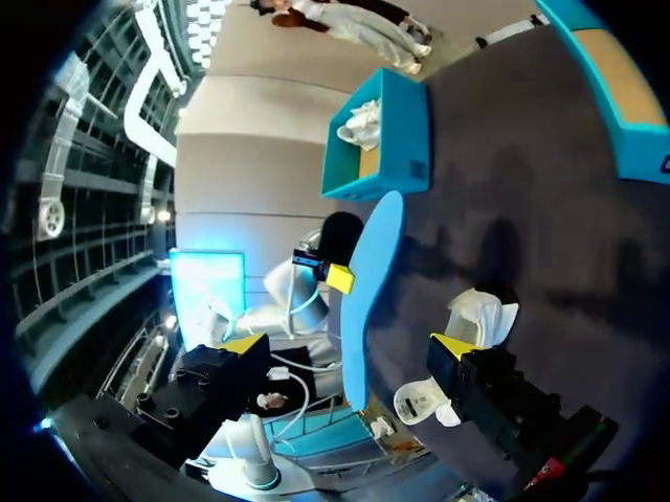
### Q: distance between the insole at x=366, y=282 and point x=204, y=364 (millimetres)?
165

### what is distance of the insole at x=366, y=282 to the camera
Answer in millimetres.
211

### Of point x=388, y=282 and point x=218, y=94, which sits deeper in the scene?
point x=218, y=94

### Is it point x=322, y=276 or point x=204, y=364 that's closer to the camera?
point x=204, y=364

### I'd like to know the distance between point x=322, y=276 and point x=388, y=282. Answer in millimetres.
320

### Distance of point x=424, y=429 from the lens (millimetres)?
417

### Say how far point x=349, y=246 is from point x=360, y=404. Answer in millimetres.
224

